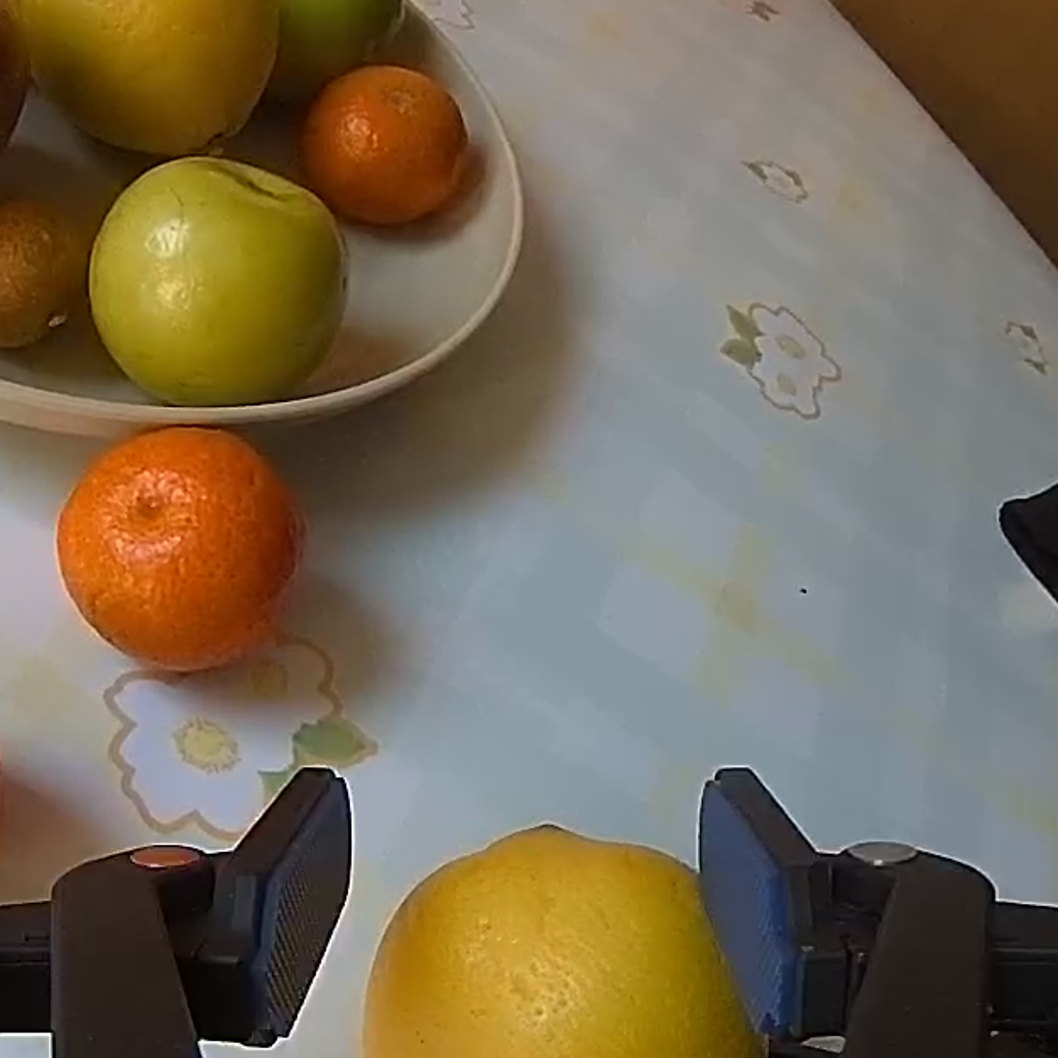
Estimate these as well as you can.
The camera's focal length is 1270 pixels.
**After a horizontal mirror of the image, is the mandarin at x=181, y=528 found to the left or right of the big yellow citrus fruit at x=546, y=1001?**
Right

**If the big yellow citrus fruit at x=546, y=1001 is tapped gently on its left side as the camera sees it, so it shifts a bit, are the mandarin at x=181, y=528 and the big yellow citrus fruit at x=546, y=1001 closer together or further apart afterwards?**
Further apart

